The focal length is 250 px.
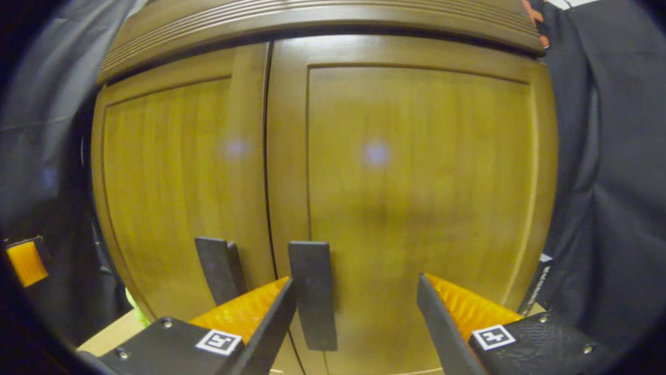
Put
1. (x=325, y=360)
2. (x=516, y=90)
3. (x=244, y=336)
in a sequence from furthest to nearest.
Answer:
(x=325, y=360), (x=516, y=90), (x=244, y=336)

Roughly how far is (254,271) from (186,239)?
0.084 meters

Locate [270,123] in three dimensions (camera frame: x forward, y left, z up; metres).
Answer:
(0.188, 0.053, 0.060)

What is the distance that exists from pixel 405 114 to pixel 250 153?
134 mm

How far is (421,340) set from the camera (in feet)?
0.729

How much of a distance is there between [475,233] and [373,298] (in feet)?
0.403

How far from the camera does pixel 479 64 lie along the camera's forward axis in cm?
16.2

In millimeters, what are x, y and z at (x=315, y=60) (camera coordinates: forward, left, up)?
(174, 17, 120)

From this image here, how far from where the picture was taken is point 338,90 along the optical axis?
179 mm

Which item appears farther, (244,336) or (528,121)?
(528,121)

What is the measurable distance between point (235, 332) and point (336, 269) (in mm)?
135

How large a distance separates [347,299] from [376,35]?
279 mm

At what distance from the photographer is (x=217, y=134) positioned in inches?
7.58

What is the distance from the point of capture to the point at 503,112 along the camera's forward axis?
17.0cm

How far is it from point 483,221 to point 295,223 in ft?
0.568

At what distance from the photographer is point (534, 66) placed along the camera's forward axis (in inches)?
5.92

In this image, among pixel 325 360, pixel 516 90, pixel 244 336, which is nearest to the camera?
pixel 244 336

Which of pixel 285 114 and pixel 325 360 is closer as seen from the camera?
pixel 285 114

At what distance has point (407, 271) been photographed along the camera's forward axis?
20.5 centimetres

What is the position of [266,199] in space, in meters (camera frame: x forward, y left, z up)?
(0.201, 0.058, -0.012)

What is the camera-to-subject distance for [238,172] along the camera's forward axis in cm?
19.7

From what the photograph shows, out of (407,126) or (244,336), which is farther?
(407,126)

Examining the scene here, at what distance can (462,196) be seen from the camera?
0.188 m
